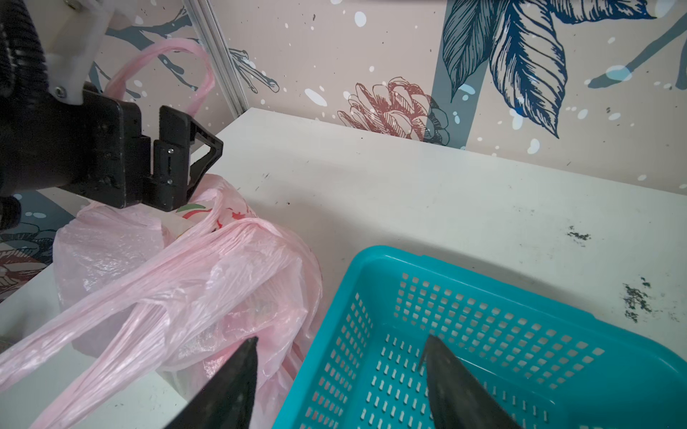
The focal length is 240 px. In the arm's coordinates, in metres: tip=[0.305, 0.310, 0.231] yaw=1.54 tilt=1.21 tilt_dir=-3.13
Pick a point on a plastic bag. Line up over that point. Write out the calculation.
Plastic bag: pixel (230, 285)
Where the gripper would land: (364, 410)
Error right in the image ≈ -0.086 m
Error up in the image ≈ 0.055 m
Image right, in the arm's axes = (cos(yaw), sin(yaw)) = (cos(1.54), sin(1.54)) = (0.031, 1.000)
Image up, in the arm's axes = (-sin(yaw), cos(yaw)) = (-1.000, 0.031)
Move = error right × image right + error up × image up = -0.086 × (0.031, 1.000) + 0.055 × (-1.000, 0.031) = (-0.058, -0.084) m
Goal = tip + move = (0.305, 0.310) + (-0.058, -0.084) = (0.247, 0.226) m
Length of the move = √((-0.058)² + (-0.084)²) = 0.102 m
Lined up already (within 0.02 m)? 0.102 ≥ 0.02, so no
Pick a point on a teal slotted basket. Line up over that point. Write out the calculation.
Teal slotted basket: pixel (571, 373)
Where the gripper would land: (364, 410)
Error right in the image ≈ 0.191 m
Error up in the image ≈ 0.017 m
Image right, in the arm's axes = (cos(yaw), sin(yaw)) = (cos(1.54), sin(1.54)) = (0.031, 1.000)
Image up, in the arm's axes = (-sin(yaw), cos(yaw)) = (-1.000, 0.031)
Move = error right × image right + error up × image up = 0.191 × (0.031, 1.000) + 0.017 × (-1.000, 0.031) = (-0.011, 0.192) m
Goal = tip + move = (0.305, 0.310) + (-0.011, 0.192) = (0.294, 0.502) m
Length of the move = √((-0.011)² + 0.192²) = 0.192 m
Lined up already (within 0.02 m)? 0.192 ≥ 0.02, so no
